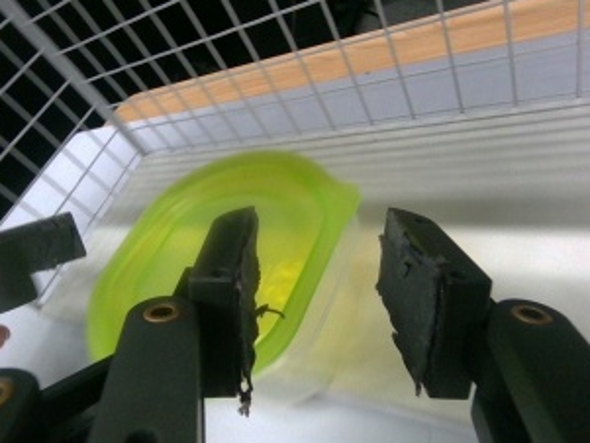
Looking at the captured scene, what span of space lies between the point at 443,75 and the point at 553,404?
0.234 metres

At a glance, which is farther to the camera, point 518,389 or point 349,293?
point 349,293

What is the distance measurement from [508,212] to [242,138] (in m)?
0.194

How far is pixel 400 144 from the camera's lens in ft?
0.774

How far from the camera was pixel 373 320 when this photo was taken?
178mm

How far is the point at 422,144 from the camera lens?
228 millimetres

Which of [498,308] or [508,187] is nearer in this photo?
[498,308]

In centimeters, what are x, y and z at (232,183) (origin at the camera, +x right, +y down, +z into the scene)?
(-2.8, -1.7, 18.7)

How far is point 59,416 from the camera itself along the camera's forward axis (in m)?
0.060

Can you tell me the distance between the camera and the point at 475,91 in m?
0.235

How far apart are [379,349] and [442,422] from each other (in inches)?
1.29

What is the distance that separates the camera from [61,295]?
293 millimetres

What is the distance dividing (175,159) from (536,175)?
0.832 ft

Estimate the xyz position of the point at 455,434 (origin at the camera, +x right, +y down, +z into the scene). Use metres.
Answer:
(0.057, 0.075, 0.152)

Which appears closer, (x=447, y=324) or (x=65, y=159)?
(x=447, y=324)

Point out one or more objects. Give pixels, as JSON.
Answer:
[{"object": "lid", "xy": [157, 255]}]

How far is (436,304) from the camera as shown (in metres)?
0.076

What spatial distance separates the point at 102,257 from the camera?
0.297 meters
